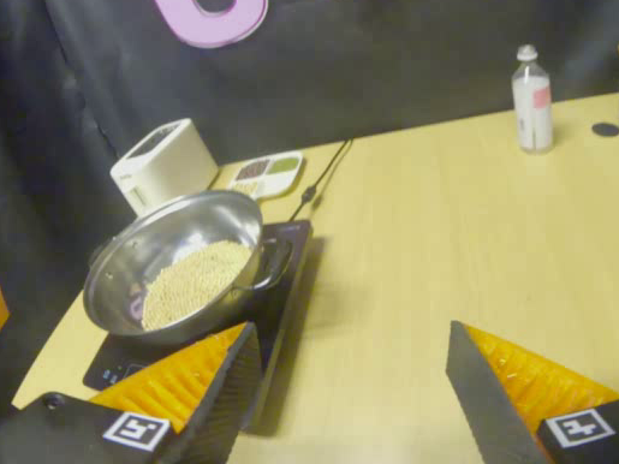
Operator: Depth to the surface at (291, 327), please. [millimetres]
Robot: 478 mm
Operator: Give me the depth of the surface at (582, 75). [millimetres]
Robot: 560 mm
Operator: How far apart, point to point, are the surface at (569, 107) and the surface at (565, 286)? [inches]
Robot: 18.9 in
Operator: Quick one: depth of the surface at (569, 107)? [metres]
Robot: 0.603 m
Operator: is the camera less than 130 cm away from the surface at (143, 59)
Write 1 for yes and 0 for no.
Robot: 1
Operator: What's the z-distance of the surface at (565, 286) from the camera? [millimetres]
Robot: 366 mm
